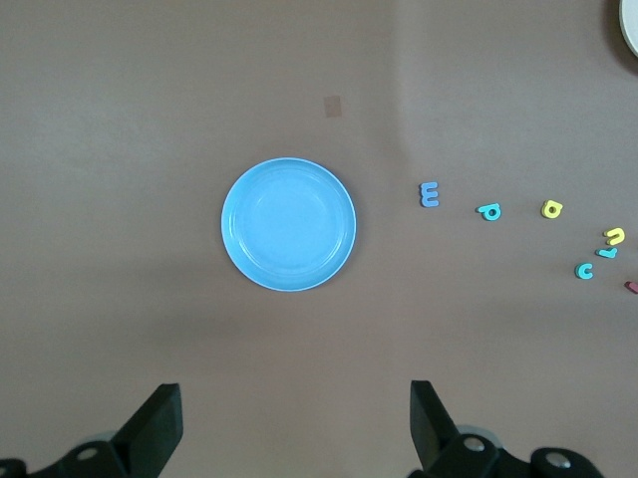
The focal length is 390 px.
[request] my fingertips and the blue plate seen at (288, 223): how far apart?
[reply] 44 cm
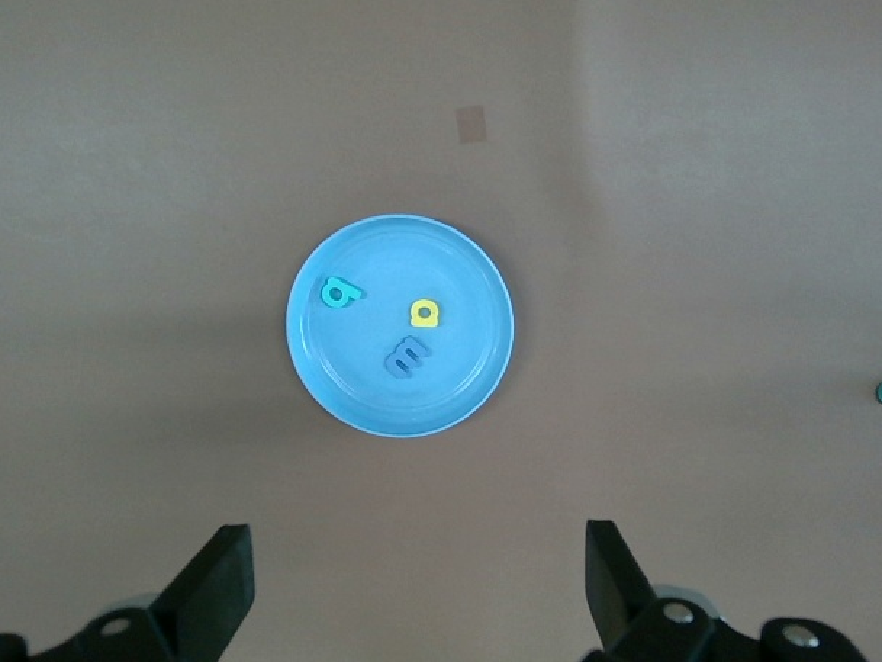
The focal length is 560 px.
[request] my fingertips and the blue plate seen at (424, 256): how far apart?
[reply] 36 cm
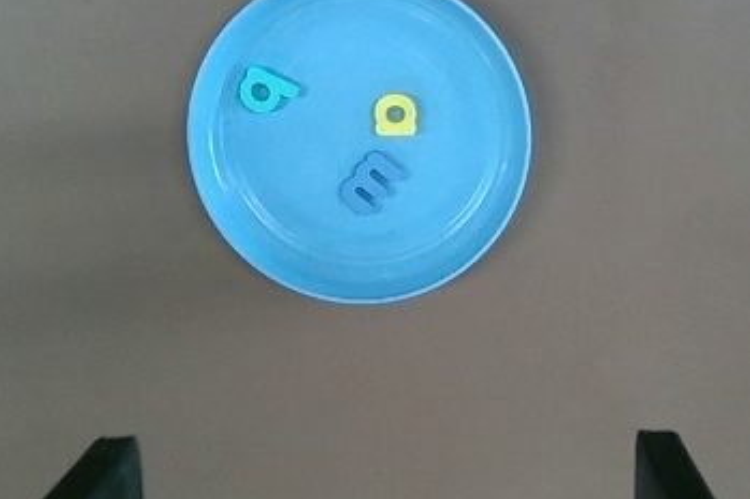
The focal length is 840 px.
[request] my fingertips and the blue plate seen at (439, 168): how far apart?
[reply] 34 cm
